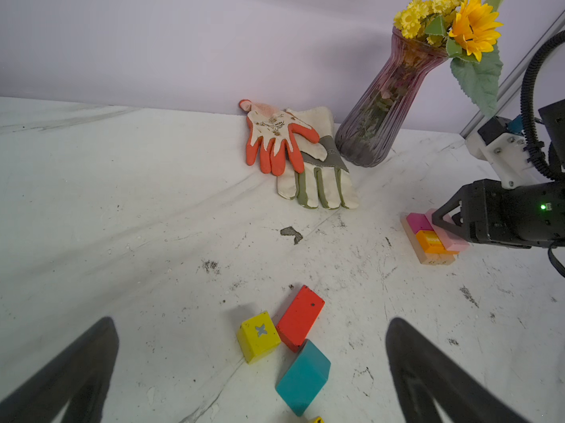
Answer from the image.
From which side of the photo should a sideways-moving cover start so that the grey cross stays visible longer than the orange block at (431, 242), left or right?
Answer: Right.
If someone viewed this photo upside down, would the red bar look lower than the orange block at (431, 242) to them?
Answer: No.
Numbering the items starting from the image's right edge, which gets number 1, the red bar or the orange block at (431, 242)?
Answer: The orange block.
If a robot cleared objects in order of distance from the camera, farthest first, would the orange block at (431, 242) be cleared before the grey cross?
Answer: Yes.
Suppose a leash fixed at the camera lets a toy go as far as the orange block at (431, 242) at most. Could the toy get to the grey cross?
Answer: Yes.
